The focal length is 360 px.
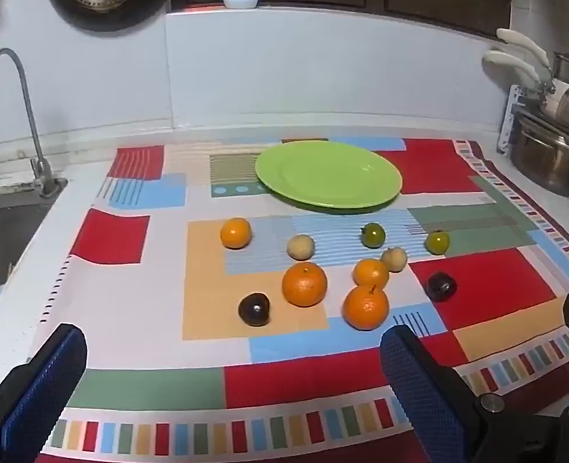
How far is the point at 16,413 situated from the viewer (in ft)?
0.18

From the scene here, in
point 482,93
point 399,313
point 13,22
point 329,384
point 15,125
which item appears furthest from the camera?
point 482,93

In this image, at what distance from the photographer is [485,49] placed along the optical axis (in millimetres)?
595

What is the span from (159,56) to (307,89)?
0.26 m

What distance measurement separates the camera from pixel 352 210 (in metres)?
0.47

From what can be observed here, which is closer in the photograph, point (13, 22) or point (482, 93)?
point (13, 22)

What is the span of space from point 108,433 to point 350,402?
6.99 inches

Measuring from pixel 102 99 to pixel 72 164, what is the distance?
136mm

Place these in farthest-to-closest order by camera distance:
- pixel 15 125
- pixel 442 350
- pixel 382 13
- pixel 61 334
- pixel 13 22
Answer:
pixel 382 13 > pixel 15 125 > pixel 13 22 > pixel 442 350 > pixel 61 334

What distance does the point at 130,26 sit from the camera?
0.46 metres

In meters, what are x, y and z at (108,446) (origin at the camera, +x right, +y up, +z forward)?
(-0.116, -0.151, 0.192)

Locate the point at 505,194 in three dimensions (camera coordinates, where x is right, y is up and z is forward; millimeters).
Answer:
(398, 63, 547)

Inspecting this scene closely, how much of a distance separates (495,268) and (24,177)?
75.9cm

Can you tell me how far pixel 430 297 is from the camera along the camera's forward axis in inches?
13.21

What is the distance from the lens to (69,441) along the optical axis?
0.614ft

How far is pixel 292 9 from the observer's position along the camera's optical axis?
51.4cm

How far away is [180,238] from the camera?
39.6 cm

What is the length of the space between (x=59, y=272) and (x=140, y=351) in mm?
135

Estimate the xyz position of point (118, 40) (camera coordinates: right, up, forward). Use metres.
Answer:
(-0.261, 0.313, 0.475)

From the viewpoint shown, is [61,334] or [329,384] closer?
[61,334]

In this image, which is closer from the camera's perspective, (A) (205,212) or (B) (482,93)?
(A) (205,212)

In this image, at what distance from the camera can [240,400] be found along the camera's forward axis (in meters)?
0.24

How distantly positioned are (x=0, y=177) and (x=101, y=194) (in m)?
0.30
